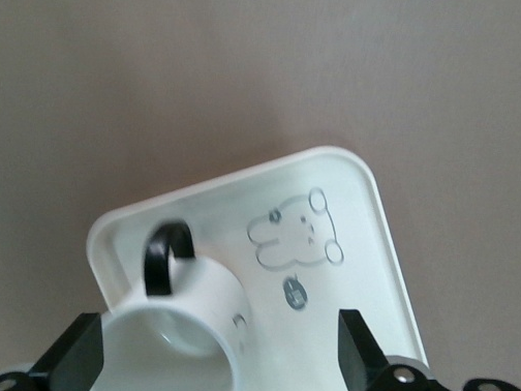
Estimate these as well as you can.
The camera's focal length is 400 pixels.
Looking at a see-through print of this image from the printed side, is the rabbit drawing at (297,232) to the right or left of the cup at (174,362)?
Right.
Project the centers of the rabbit drawing at (297,232) and the cup at (174,362) onto the image's horizontal axis. Which end of the resulting interval, right or left, comes from the rabbit drawing at (297,232)?
Right.
